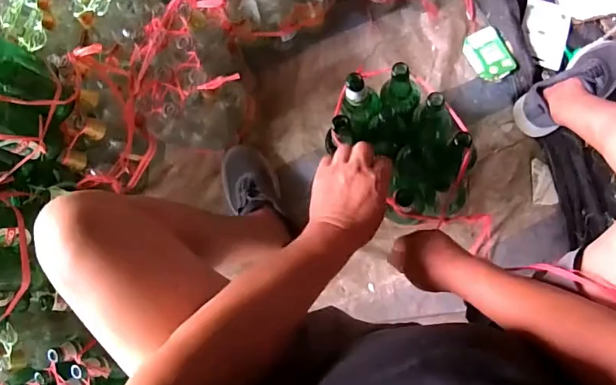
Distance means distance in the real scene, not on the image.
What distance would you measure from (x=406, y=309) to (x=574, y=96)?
1.603 feet

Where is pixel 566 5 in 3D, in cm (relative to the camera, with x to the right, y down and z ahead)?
(54.1, -40.6, 85.3)

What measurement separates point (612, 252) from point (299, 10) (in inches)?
28.32

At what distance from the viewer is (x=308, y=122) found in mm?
925

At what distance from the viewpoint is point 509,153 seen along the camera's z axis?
0.855m

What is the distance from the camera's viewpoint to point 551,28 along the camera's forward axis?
0.856 m

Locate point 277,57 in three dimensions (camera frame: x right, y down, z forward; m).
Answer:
(-0.067, -0.279, 0.967)

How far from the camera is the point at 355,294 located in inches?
34.65

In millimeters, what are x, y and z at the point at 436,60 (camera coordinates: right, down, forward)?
(254, -267, 908)

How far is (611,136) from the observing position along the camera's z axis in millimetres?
563

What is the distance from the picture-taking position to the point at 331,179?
559mm

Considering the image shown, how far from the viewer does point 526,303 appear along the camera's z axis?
41.5 cm

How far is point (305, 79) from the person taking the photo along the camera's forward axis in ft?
3.106

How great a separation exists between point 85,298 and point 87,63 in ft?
1.935

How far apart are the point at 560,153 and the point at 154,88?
2.479 feet

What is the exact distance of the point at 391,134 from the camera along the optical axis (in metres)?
0.746
